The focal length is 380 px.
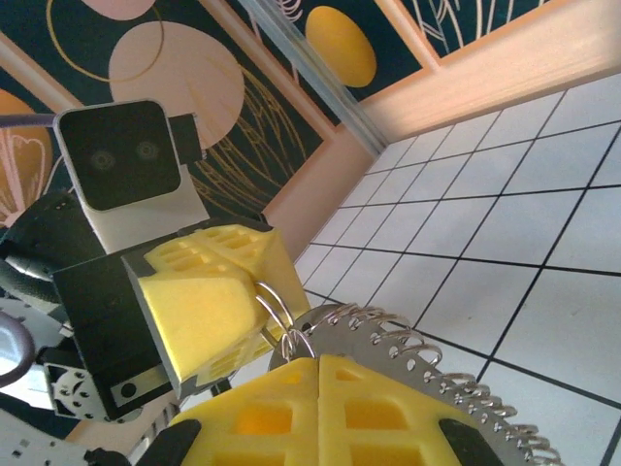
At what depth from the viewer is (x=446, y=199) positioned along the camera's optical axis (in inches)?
21.44

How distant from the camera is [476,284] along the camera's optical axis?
393 millimetres

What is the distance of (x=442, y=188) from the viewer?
57.5 cm

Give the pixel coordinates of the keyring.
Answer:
(408,346)

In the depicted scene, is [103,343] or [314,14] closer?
[103,343]

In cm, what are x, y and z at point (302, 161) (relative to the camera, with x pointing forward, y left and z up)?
(85.8, 1.8, 16.8)

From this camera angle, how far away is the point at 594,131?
42.4 centimetres

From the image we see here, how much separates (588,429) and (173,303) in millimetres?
271

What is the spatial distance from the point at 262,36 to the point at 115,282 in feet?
2.604

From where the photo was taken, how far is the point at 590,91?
1.566 ft

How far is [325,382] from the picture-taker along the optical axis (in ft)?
0.249

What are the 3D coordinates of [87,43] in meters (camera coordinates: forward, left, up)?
(0.679, 0.398, 0.347)

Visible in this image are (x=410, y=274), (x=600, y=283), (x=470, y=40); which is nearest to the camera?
(x=600, y=283)

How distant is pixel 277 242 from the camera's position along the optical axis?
0.433 feet

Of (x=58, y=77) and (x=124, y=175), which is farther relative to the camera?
(x=58, y=77)

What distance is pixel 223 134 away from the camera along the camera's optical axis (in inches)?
30.94

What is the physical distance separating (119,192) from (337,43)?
724 mm
